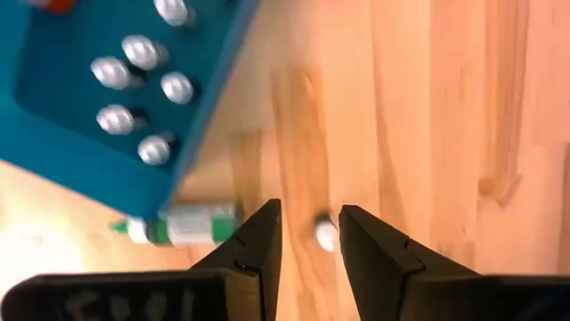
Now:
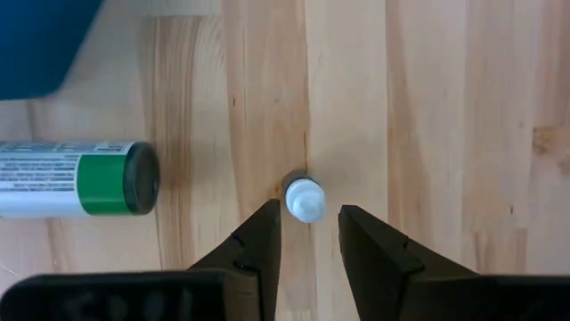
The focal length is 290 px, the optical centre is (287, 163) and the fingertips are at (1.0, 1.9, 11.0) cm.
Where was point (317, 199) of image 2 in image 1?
[334, 234]
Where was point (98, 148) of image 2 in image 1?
[216, 209]
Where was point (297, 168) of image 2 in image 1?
[322, 213]
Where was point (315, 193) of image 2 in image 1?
[333, 230]
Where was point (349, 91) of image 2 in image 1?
[353, 165]
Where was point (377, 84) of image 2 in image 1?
[371, 160]
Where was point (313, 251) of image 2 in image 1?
[335, 274]
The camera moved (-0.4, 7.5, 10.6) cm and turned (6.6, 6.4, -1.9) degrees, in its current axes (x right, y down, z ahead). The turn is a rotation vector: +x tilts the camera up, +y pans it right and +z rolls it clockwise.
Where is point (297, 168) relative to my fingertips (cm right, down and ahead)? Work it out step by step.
Match in image 1: (322, 213)
Lens distortion: small
Corrected for the turn = (322, 213) rotated by (-6.6, -6.4, 1.9) degrees = (288, 248)
Shift in y = 248 - 168 = 80 px
Pixels from centre = 248 - 163 = 85 px
Depth = (focal length · move down - pixels from centre · move ahead) / shift = (290 · 7.5 - 85 · 10.6) / 80 = (2175 - 901) / 80 = 1274 / 80 = 15.9 cm
Right of the camera = (x - centre x) · depth / focal length = (297 - 287) · 15.9 / 290 = 0.5 cm
Down from the camera = (y - centre y) · depth / focal length = (168 - 163) · 15.9 / 290 = 0.3 cm
Offset = (right, down, depth) - fingertips = (0.5, 0.3, 15.9) - (1.0, 1.9, 11.0) = (-0.5, -1.6, 4.9) cm
Is that point where the fingertips would close? no
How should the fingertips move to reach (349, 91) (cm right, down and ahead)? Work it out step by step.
Match in image 1: (353, 165)
Lens distortion: small
Corrected for the turn = (353, 165) rotated by (-6.6, -6.4, 1.9) degrees = (319, 200)
Shift in y = 200 - 91 = 109 px
Pixels from centre = 200 - 163 = 37 px
Depth = (focal length · move down - pixels from centre · move ahead) / shift = (290 · 7.5 - 37 · 10.6) / 109 = (2175 - 392.2) / 109 = 1782.8 / 109 = 16.4 cm
Right of the camera = (x - centre x) · depth / focal length = (349 - 287) · 16.4 / 290 = 3.5 cm
Down from the camera = (y - centre y) · depth / focal length = (91 - 163) · 16.4 / 290 = -4.1 cm
Offset = (right, down, depth) - fingertips = (3.5, -4.1, 16.4) - (1.0, 1.9, 11.0) = (2.5, -6.0, 5.4) cm
Is that point where the fingertips would close? no
